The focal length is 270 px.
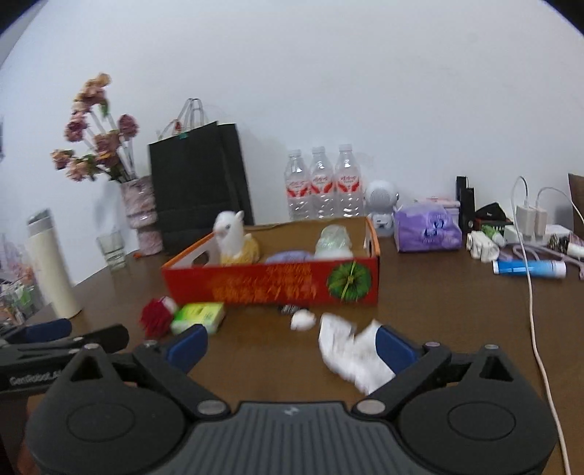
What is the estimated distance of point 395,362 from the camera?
0.106 meters

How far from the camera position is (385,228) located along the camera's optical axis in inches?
24.44

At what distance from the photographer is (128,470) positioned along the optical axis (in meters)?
0.032

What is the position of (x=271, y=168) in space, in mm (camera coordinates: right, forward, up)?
(-54, 682, 248)

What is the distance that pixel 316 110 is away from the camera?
59.9 centimetres

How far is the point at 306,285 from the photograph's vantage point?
1.152 feet

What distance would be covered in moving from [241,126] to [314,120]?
0.644 ft

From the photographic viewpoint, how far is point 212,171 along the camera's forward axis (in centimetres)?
60.1

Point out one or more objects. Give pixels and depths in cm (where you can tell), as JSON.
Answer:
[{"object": "blue tube", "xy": [533, 269]}, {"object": "purple pack", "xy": [427, 228], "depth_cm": 47.6}, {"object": "red cardboard box", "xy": [270, 283], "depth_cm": 36.0}, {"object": "green tissue pack", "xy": [199, 317]}, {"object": "small white ball", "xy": [302, 320], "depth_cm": 32.5}, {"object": "white alpaca toy", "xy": [231, 239], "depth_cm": 46.7}]

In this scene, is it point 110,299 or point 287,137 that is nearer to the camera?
point 110,299

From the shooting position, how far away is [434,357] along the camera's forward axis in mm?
77

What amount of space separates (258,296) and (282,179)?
0.412 m

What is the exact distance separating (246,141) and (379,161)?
348mm

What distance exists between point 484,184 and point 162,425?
0.786 meters

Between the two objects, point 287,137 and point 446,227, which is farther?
point 287,137

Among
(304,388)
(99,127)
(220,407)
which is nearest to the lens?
(220,407)

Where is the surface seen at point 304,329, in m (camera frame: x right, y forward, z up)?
(0.015, 0.319, -0.080)

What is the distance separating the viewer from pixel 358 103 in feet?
1.873
